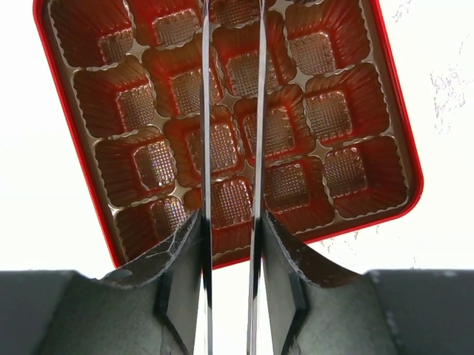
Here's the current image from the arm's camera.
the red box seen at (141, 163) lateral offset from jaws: 3 inches to the left
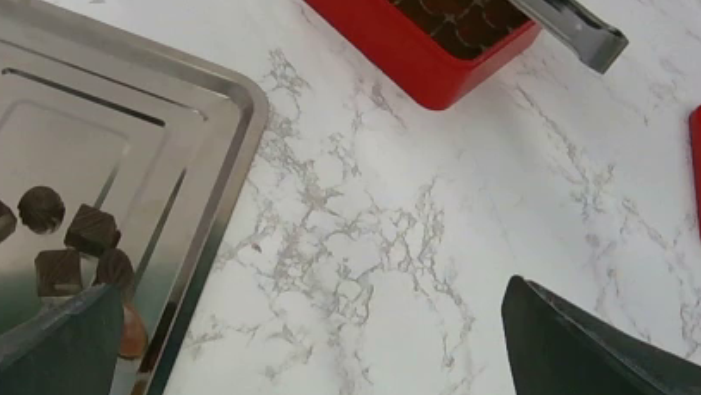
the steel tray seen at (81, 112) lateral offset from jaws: 7 inches to the left
